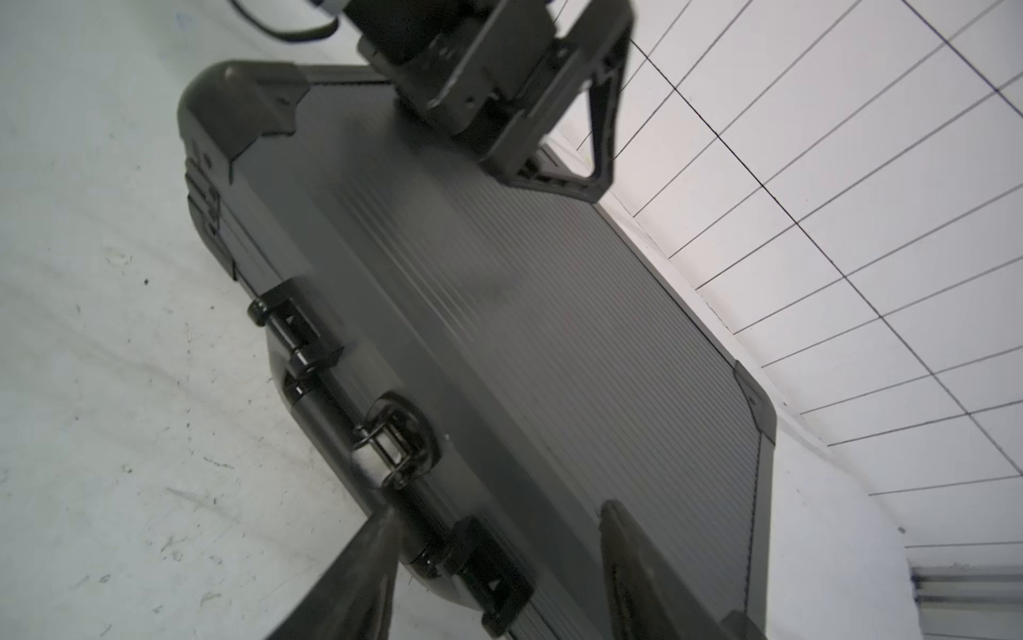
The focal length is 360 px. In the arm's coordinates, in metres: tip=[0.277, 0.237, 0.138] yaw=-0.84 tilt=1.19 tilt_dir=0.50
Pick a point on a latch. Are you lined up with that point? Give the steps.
Latch: at (487, 577)
Spot straight below the gripper: (384, 571)
Offset right in the picture: about 0.022 m
Offset up in the picture: about -0.006 m
Picture right, in the arm's axes = (cos(yaw), sin(yaw)) = (cos(-0.84), sin(-0.84)) = (0.667, -0.745)
Picture up, in the arm's axes = (-sin(yaw), cos(yaw)) = (0.745, 0.667)
Move = offset right * picture right + offset up * picture up = 0.022 * (0.667, -0.745) + (-0.006) * (0.745, 0.667) = (0.010, -0.020) m
Goal = tip + move = (0.277, 0.237) + (0.010, -0.020) = (0.287, 0.217) m
Distance to move = sqrt(0.010^2 + (-0.020)^2) = 0.022 m
Lined up (within 0.02 m)? 0.022 >= 0.02, so no
